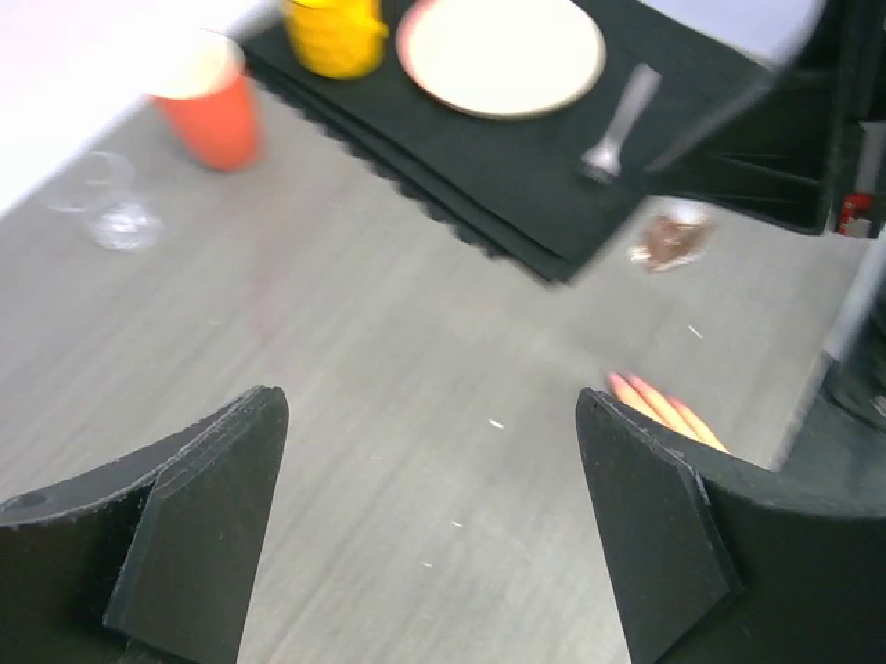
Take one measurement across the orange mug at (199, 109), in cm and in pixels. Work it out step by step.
Real size ~ 7.8 cm
Edges: (174, 127), (247, 77)
Size in the image = sqrt((247 - 174)**2 + (127 - 77)**2) = 88 px
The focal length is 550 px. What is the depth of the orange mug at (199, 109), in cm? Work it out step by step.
Depth = focal length * real size / size in the image = 550 * 7.8 / 88 = 48.8 cm
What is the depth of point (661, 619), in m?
0.10
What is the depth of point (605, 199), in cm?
50.2
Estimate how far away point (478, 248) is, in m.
0.49
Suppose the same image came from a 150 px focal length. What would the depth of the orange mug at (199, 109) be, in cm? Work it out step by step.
Depth = focal length * real size / size in the image = 150 * 7.8 / 88 = 13.3 cm
